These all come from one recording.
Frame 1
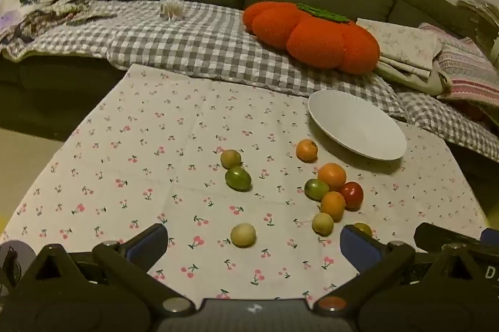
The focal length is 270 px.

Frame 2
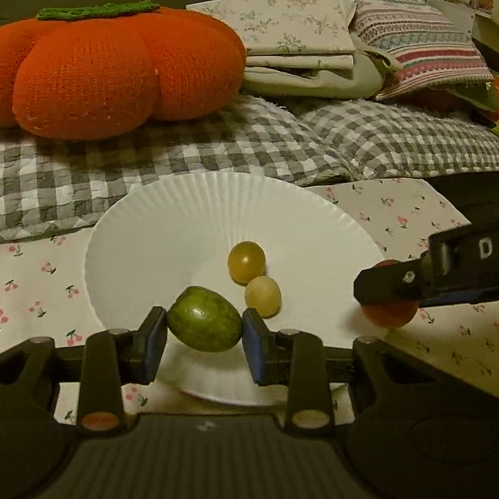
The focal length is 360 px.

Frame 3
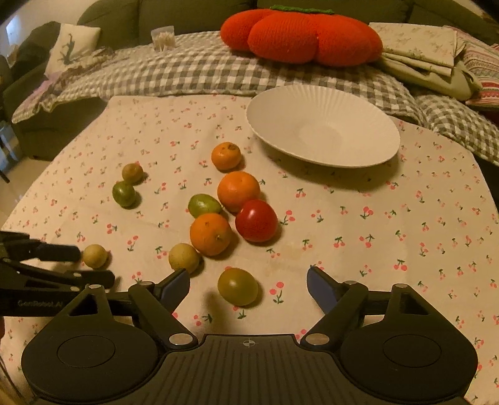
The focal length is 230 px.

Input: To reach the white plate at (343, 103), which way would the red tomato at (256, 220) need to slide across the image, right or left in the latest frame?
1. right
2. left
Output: 1
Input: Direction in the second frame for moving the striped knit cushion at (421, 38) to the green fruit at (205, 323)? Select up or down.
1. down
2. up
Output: 1
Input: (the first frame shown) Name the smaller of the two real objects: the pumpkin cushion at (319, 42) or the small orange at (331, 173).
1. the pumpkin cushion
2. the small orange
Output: 2
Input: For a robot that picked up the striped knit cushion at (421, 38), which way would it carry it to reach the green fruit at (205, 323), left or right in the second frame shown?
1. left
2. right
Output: 1
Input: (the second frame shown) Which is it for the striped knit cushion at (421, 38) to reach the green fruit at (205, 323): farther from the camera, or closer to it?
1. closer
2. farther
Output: 1
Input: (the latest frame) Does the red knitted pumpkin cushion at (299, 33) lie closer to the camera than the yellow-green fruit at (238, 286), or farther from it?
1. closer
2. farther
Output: 2
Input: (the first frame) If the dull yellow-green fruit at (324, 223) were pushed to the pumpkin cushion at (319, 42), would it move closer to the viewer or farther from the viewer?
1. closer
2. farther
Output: 2
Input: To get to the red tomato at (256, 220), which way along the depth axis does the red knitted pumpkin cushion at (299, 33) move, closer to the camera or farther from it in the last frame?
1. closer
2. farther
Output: 1
